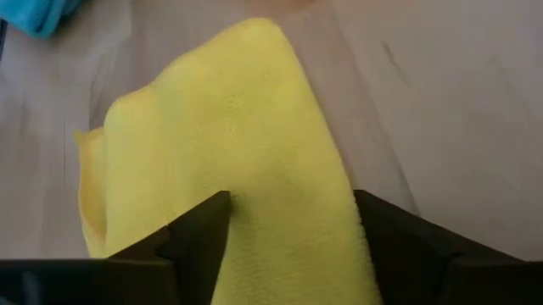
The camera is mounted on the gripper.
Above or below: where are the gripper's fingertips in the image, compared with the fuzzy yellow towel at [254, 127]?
Below
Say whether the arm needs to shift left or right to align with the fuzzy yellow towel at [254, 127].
Left
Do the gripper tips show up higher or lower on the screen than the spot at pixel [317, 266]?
Higher
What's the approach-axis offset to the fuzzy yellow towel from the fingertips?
21 mm
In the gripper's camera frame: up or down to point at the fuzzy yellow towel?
Up
